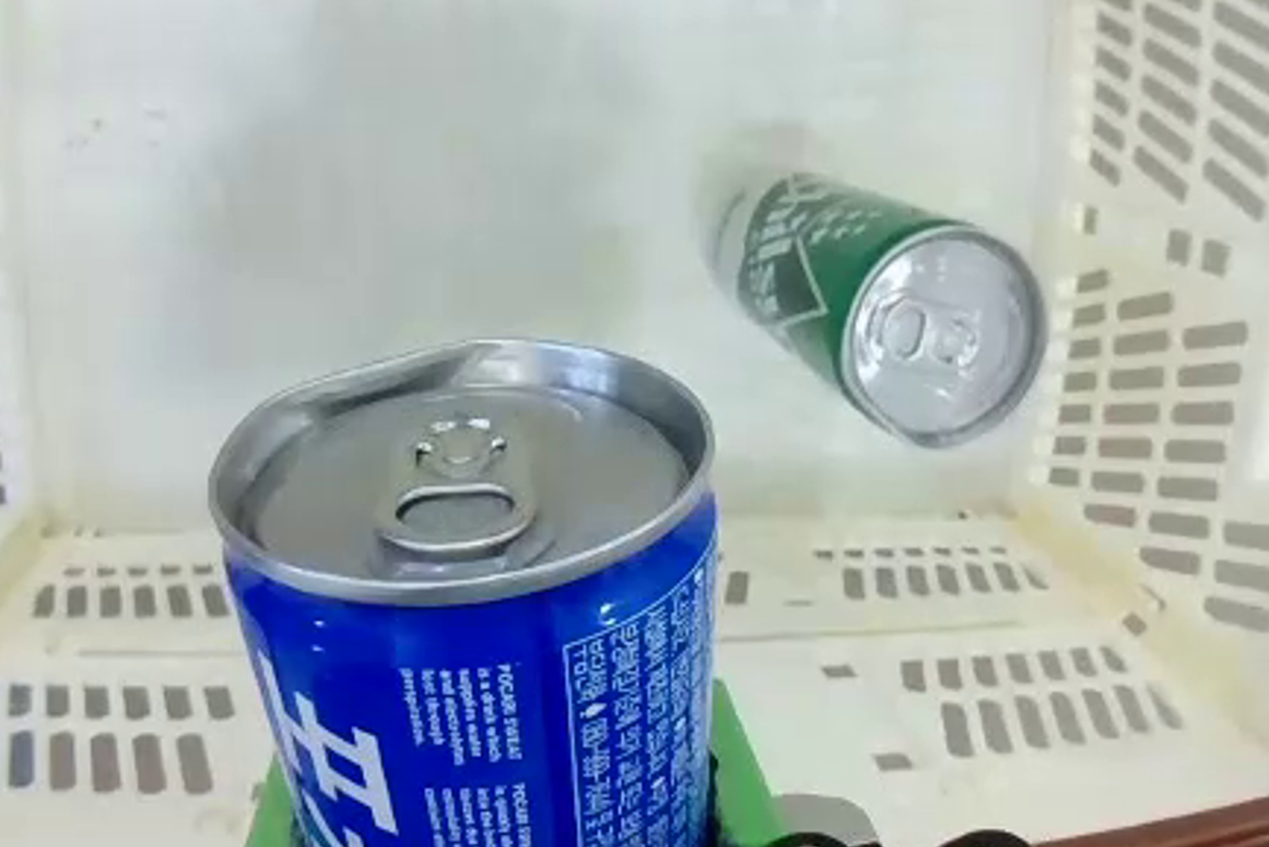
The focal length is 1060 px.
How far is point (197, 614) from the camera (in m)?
0.308
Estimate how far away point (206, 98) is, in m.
0.319
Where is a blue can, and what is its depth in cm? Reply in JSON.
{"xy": [470, 754], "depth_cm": 9.7}
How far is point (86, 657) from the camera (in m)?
0.282
